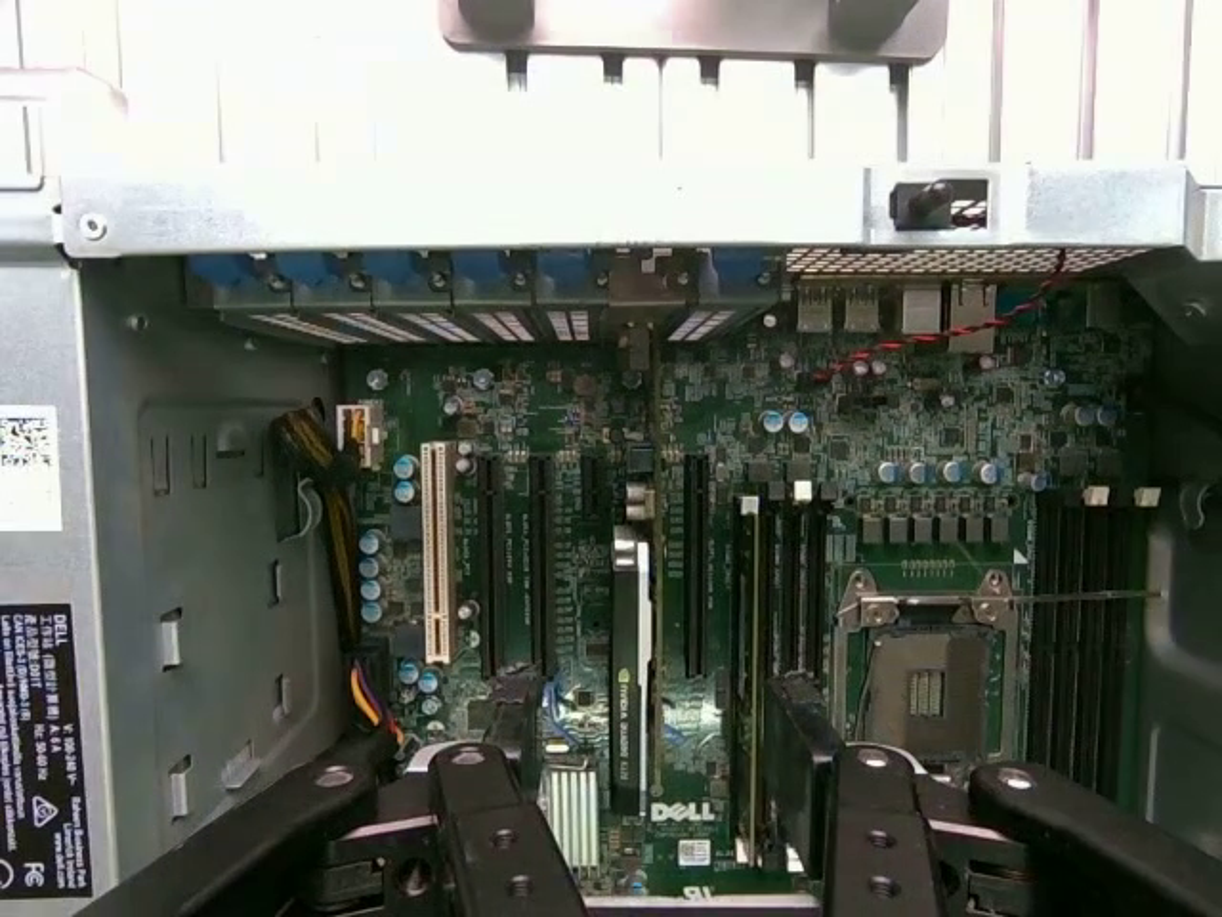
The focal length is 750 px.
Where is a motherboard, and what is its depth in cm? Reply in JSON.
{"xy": [652, 505], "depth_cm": 23.0}
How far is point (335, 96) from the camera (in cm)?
30.6
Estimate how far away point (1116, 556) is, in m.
0.303
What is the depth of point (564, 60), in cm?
30.8
